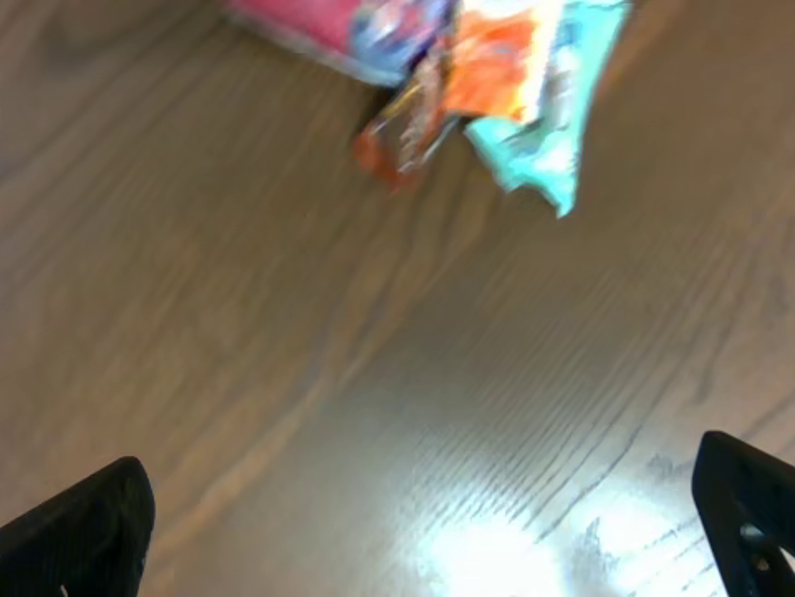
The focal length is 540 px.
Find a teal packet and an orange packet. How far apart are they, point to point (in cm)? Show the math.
Teal packet: at (532, 151), depth: about 29.6 cm
Orange packet: at (505, 27), depth: about 26.5 cm
Gap in the image plane: about 5.7 cm
Depth gap = 29.6 - 26.5 = 3.1 cm
Distance = sqrt(gap in the image plane^2 + depth gap^2) = sqrt(5.7^2 + 3.1^2) = 6.5 cm
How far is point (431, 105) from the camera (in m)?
0.30
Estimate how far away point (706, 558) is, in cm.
34.9
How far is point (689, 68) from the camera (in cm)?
33.0
